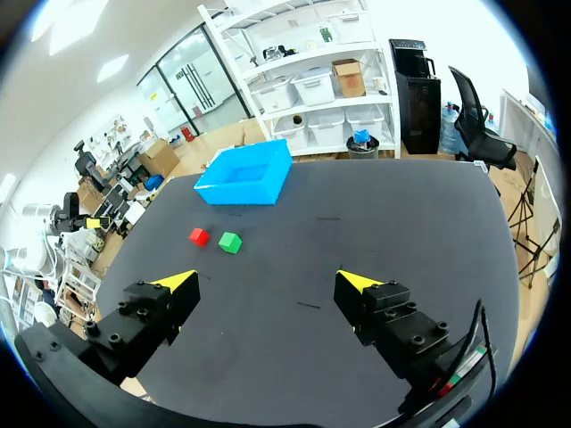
what's the real distance the spot at (321,104) to the spot at (133,176)
(A) 215.2 centimeters (B) 58.4 centimeters (C) 413.0 centimeters (D) 112.1 centimeters
C
Report the depth value at the spot at (133,176).
(A) 571.8 centimeters (B) 333.3 centimeters (C) 194.2 centimeters (D) 981.1 centimeters
B
Of the spot at (384,100) and the spot at (298,52), which is a longer way from the camera?
(A) the spot at (384,100) (B) the spot at (298,52)
B
Determine whether the spot at (321,104) is located at a distance greater than 300 centimeters from the camera.
(A) Yes (B) No
B
is the spot at (370,151) closer than 56 centimeters to the camera
(A) No (B) Yes
A
What is the depth value of the spot at (254,244)?
(A) 25.3 centimeters (B) 52.3 centimeters (C) 17.6 centimeters (D) 36.4 centimeters
D
